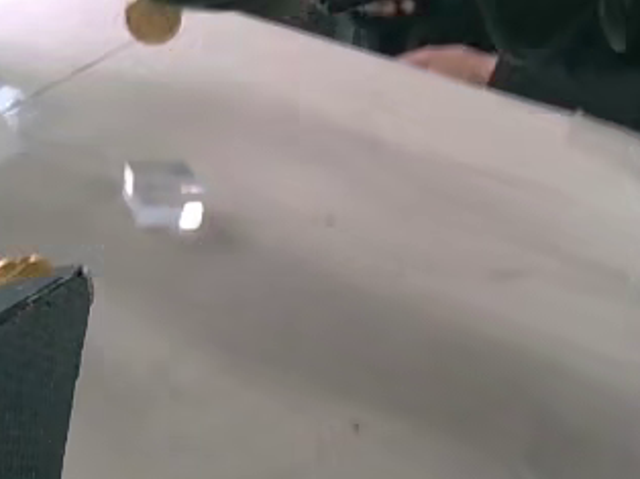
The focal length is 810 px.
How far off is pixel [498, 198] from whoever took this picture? Around 48.4 cm
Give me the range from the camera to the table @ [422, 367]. Around 30.9 cm
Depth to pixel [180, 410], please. Around 25.6 cm
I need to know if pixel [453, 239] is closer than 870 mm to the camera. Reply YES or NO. YES
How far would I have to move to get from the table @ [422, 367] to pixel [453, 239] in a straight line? Around 11.9 cm
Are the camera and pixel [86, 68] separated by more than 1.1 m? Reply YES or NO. NO
